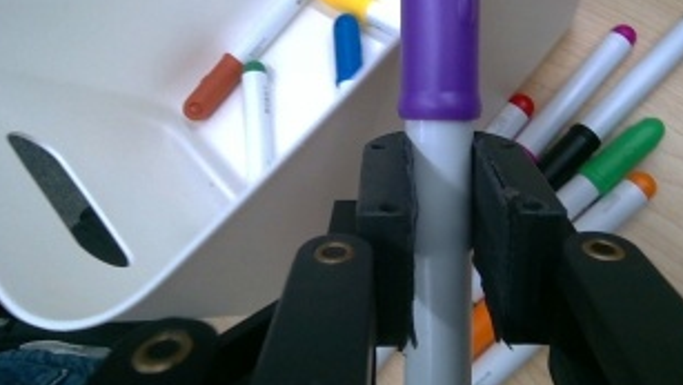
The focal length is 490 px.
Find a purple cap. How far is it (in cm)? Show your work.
Pixel: (439, 14)
Edge pixels: (401, 2), (479, 2)
Size in the image = 479 - 401 = 78 px
Physical size ≈ 1.6 cm
Depth = focal length · physical size / size in the image = 490 · 1.6 / 78 = 10.1 cm
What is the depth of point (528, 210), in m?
0.074
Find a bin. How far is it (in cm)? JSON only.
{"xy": [94, 27], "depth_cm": 24.4}
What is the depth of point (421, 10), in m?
0.095
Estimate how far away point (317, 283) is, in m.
0.063
